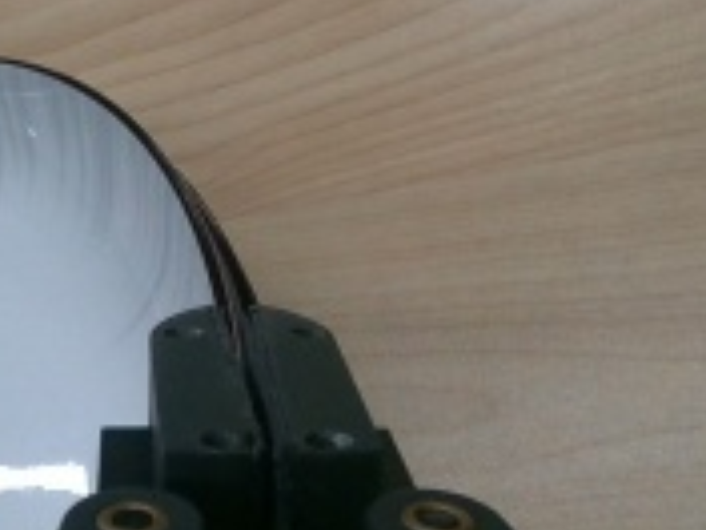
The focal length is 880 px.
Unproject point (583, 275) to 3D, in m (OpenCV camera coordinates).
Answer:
(0.038, 0.002, 0.162)

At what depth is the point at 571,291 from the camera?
161 mm

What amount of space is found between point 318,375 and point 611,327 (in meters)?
0.081

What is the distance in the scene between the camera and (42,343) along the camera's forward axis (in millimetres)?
155

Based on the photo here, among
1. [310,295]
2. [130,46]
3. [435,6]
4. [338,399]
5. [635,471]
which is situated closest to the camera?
[338,399]

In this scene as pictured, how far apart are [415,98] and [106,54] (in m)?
0.087

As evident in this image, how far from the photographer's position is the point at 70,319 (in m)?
0.154

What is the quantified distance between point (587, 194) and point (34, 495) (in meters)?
0.113

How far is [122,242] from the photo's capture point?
147 millimetres

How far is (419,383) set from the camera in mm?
158

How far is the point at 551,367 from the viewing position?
154 mm

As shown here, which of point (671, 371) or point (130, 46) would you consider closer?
point (671, 371)

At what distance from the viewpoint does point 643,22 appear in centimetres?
18.6

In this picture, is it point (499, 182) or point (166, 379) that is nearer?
point (166, 379)

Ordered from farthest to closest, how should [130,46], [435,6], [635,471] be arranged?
[130,46] > [435,6] > [635,471]

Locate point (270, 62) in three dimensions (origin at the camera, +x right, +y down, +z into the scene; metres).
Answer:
(-0.020, -0.047, 0.208)

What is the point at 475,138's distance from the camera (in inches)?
7.18

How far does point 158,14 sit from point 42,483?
134 mm

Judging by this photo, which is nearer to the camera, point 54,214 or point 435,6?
point 54,214

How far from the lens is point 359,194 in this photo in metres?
0.182

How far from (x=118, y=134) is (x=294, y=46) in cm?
8.0

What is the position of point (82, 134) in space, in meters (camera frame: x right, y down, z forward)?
(-0.047, -0.023, 0.148)
